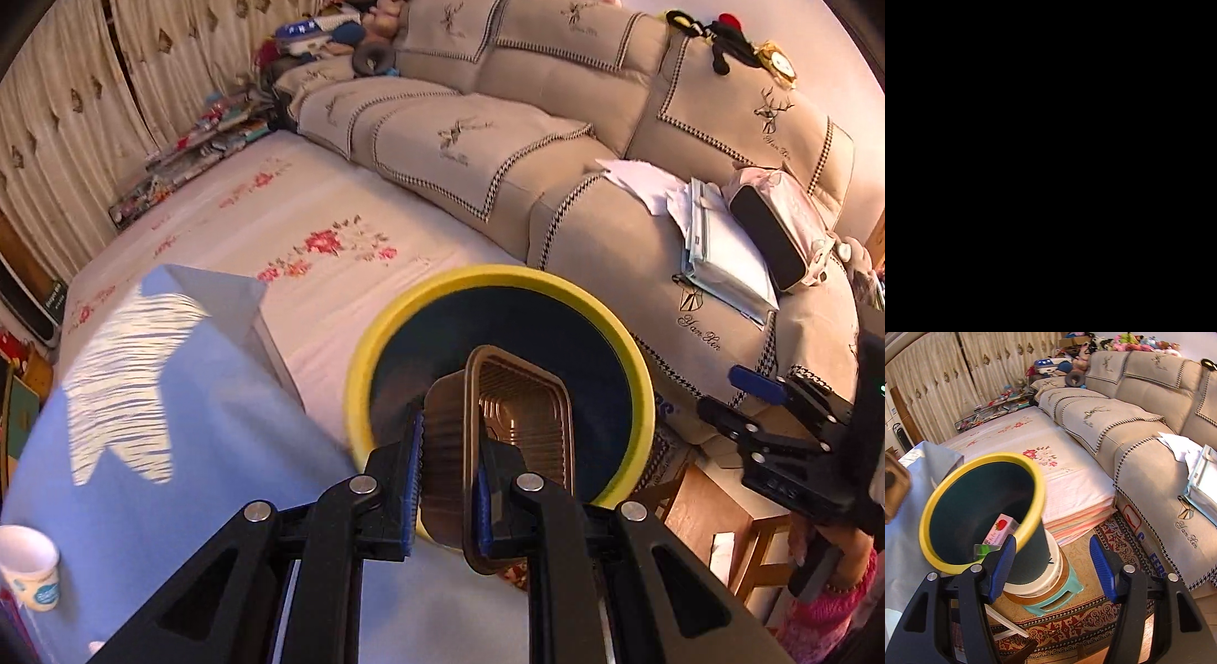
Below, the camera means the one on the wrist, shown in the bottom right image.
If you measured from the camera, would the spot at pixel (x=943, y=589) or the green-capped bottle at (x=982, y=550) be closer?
the spot at pixel (x=943, y=589)
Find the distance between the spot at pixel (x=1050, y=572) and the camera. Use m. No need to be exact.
0.37 metres
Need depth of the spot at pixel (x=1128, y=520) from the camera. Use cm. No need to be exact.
76 centimetres
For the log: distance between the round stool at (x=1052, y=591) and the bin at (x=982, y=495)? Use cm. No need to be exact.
33 centimetres
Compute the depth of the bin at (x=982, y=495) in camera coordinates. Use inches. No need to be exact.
13 inches
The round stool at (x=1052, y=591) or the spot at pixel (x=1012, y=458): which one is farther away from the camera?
the round stool at (x=1052, y=591)
